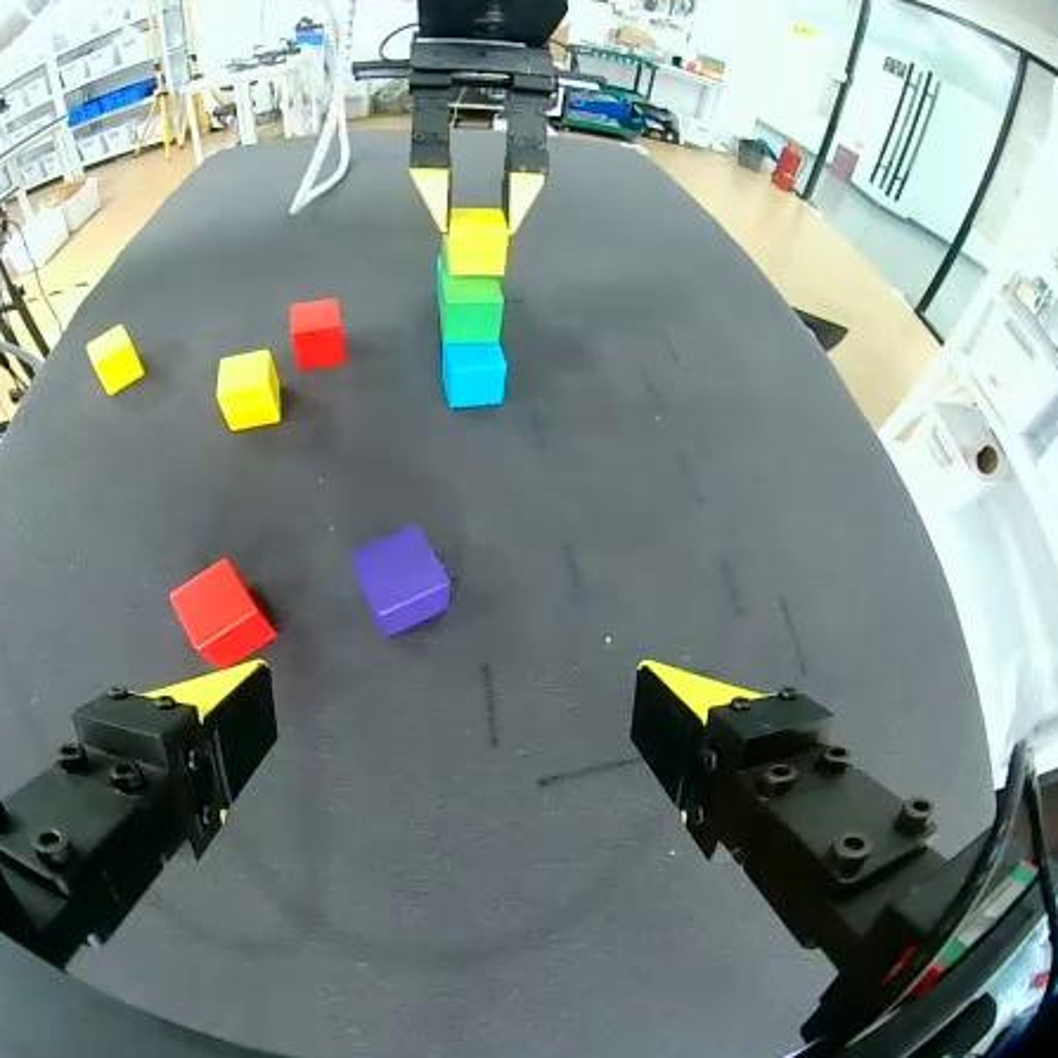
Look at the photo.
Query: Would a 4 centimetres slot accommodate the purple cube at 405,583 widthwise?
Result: Yes
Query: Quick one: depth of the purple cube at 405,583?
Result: About 18.6 centimetres
